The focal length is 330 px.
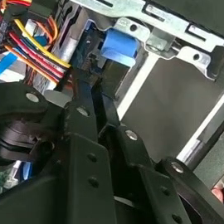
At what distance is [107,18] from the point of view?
0.154 meters

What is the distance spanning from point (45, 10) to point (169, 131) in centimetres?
13.3

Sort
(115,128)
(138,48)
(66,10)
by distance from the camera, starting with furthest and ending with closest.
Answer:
(66,10) → (138,48) → (115,128)

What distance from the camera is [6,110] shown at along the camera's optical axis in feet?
0.311

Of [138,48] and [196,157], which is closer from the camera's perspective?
[138,48]

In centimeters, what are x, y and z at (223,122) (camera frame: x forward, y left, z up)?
(17.6, -5.6, -0.5)

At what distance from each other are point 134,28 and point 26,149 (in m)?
0.078

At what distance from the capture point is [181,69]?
250 mm

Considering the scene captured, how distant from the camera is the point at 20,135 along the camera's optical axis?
0.106 m

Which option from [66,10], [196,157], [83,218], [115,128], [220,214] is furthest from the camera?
[66,10]

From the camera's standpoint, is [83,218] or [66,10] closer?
[83,218]

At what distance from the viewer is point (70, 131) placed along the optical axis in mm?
104

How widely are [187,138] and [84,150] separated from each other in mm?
112

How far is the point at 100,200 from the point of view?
3.06 inches

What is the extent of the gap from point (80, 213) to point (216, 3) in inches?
4.29

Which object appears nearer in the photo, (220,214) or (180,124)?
(220,214)

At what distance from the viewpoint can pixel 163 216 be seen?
8.6cm

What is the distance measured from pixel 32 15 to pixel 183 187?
8.8 centimetres

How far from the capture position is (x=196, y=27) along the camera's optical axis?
0.148m

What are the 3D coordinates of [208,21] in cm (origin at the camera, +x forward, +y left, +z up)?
(14.4, -4.0, 3.8)

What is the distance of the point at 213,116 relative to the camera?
0.583 feet

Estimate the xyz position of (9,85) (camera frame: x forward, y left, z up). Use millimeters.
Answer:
(107, 34, 9)

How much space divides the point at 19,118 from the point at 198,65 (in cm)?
10.4
